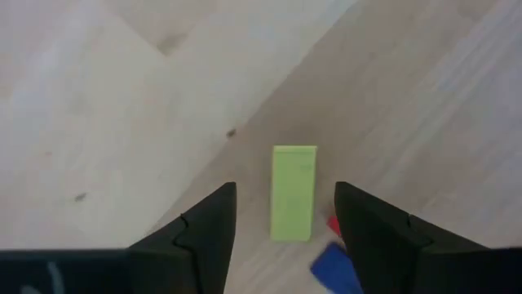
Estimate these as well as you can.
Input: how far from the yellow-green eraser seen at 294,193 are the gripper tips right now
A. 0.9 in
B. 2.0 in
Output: A
